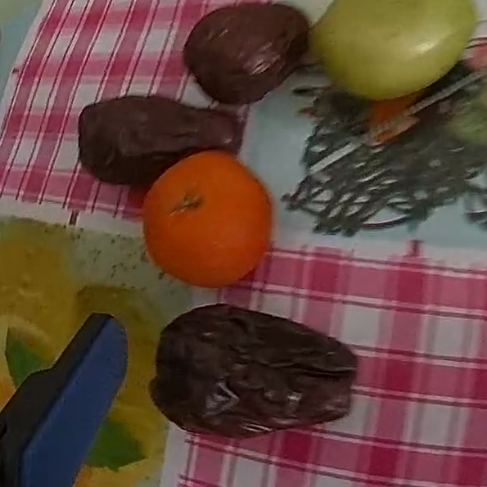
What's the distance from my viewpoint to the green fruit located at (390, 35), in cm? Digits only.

12.8

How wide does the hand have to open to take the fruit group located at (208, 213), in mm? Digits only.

35

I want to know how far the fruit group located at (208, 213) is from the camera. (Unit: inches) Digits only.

4.8

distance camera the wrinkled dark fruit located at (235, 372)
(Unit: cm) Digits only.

10.9

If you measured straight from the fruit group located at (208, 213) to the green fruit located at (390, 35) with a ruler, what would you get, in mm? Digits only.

66

